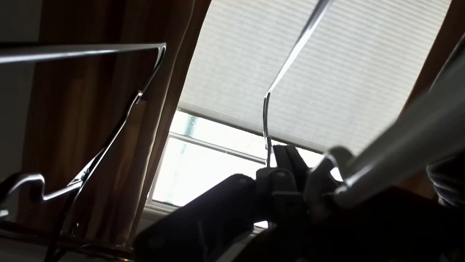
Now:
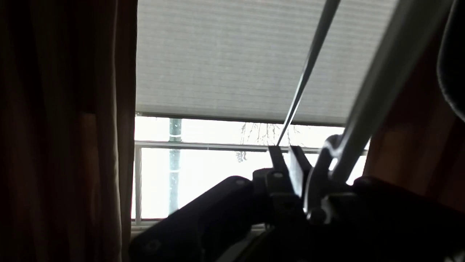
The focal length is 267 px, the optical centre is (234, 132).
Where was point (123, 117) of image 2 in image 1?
[166, 108]
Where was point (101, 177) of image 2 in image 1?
[136, 153]
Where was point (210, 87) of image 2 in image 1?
[241, 101]
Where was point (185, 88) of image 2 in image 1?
[221, 97]
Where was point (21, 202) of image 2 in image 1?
[65, 158]
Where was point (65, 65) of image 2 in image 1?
[136, 57]
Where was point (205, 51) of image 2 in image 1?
[246, 70]
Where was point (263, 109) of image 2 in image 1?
[282, 130]
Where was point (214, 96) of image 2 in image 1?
[243, 109]
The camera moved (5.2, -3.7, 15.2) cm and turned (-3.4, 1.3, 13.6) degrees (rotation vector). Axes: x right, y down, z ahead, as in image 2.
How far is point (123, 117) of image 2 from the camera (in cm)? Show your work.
In image 1: (166, 108)
Lens distortion: small
With the camera's turn undone = (166, 108) rotated by (3.4, -1.3, -13.6) degrees = (154, 110)
Parallax in x = 154 - 123 = 31 px
Pixels from centre = 154 - 234 = -80 px
Depth = (focal length × move right - pixels from centre × move ahead) / parallax = (267 × 5.2 - (-80) × 15.2) / 31 = (1388.4 - (-1216)) / 31 = 2604.4 / 31 = 84.0 cm
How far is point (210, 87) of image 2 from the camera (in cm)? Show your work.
In image 1: (241, 101)
Lens distortion: small
With the camera's turn undone = (241, 101) rotated by (3.4, -1.3, -13.6) degrees = (226, 85)
Parallax in x = 226 - 210 = 16 px
Pixels from centre = 226 - 234 = -8 px
Depth = (focal length × move right - pixels from centre × move ahead) / parallax = (267 × 5.2 - (-8) × 15.2) / 16 = (1388.4 - (-121.6)) / 16 = 1510 / 16 = 94.4 cm
